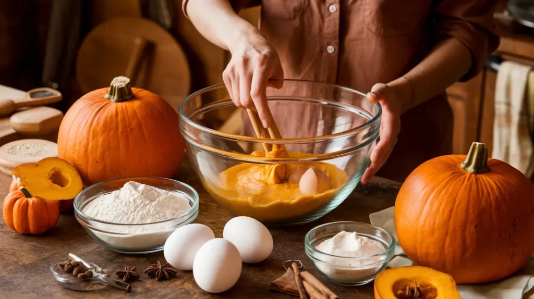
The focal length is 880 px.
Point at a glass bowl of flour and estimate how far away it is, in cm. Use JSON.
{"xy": [135, 211], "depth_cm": 115.0}
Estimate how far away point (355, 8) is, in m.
1.426
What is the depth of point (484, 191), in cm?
107.6
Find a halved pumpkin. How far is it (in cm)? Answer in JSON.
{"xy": [49, 179], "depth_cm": 123.4}
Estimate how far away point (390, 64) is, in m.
1.471
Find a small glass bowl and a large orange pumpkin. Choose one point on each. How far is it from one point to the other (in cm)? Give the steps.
Small glass bowl: pixel (135, 232), depth ≈ 112.6 cm
Large orange pumpkin: pixel (120, 134), depth ≈ 128.4 cm
Gap in the image plane ≈ 13.6 cm
Depth gap = 128.4 - 112.6 = 15.8 cm
Total distance = √(gap in the image plane² + depth gap²) = √(13.6² + 15.8²) = 20.8 cm
